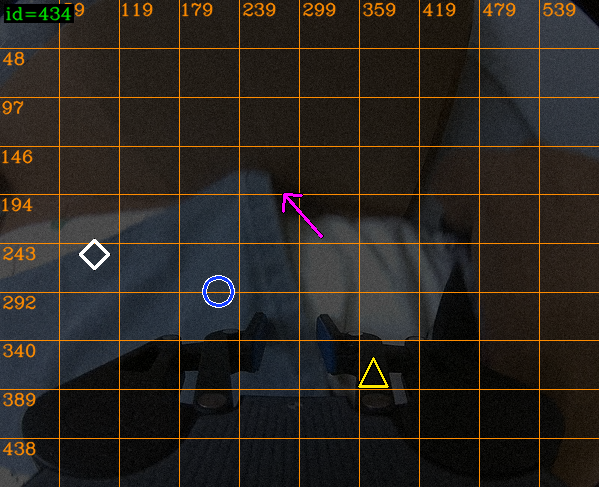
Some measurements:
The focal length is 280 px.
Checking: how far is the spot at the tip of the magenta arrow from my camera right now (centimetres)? 23.7
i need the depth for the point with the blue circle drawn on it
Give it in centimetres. 19.0
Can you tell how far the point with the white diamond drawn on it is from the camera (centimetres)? 22.5
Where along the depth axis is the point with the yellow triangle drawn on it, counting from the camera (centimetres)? 7.1
